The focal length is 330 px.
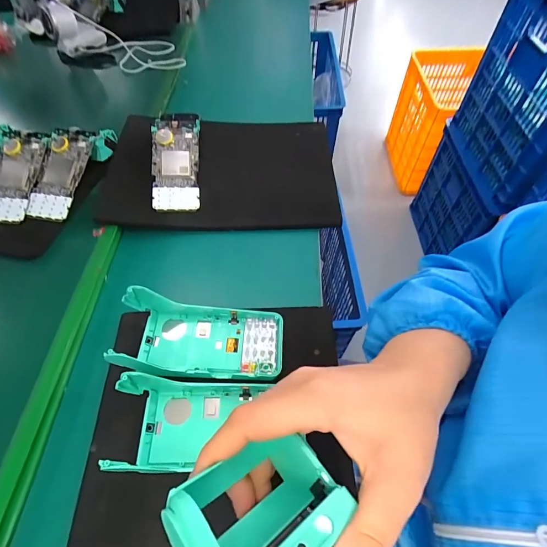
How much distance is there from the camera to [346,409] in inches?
6.75

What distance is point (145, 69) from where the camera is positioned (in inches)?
28.08

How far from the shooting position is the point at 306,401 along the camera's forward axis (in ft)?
0.556

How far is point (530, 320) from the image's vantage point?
223mm

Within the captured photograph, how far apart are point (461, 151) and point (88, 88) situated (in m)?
1.137

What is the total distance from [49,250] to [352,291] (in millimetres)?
657

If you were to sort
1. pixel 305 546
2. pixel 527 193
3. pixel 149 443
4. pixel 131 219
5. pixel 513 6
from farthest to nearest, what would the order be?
pixel 513 6, pixel 527 193, pixel 131 219, pixel 149 443, pixel 305 546

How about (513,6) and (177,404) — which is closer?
(177,404)

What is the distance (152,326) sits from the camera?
364mm

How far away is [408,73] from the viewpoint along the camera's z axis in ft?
4.846

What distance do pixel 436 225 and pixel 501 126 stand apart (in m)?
0.389

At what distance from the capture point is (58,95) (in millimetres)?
939

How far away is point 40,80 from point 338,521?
1179 millimetres

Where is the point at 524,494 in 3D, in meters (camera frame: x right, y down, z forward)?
(0.135, 0.120, 0.176)

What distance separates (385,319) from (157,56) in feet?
2.411

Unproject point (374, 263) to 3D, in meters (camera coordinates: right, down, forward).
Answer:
(0.524, -0.043, 1.734)

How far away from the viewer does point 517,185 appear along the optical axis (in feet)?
2.868

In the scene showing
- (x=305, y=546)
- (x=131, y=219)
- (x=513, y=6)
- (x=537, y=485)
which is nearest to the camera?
(x=305, y=546)

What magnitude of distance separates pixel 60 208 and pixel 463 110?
1.212 m

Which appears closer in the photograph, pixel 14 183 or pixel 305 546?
pixel 305 546

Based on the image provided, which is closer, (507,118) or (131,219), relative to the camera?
(131,219)

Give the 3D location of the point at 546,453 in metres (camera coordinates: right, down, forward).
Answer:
(0.151, 0.101, 0.183)

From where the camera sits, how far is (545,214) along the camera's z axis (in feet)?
1.017
